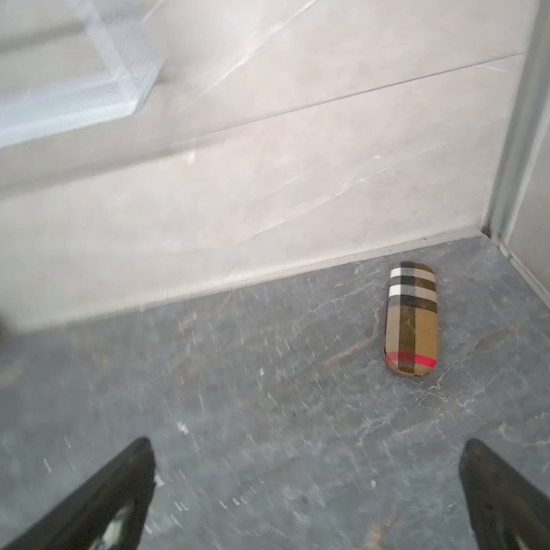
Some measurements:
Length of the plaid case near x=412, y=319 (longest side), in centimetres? Around 14.1 centimetres, longest side.
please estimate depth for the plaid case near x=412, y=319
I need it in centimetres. 35.8 centimetres, roughly.
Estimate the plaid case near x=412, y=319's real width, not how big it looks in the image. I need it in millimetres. Close to 59 millimetres.
